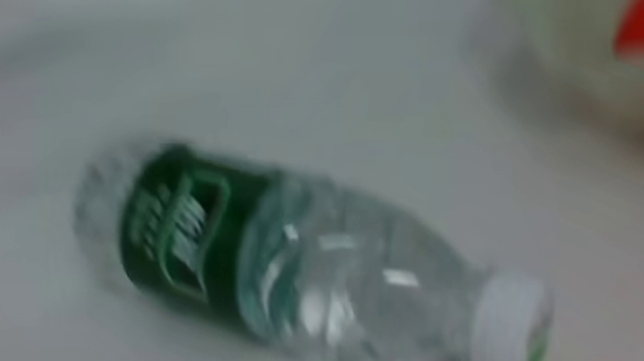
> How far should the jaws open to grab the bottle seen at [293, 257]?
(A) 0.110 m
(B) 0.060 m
B
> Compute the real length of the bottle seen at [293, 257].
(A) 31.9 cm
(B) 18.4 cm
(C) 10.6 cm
B
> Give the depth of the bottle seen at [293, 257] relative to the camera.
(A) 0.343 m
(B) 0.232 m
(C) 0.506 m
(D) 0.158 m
A
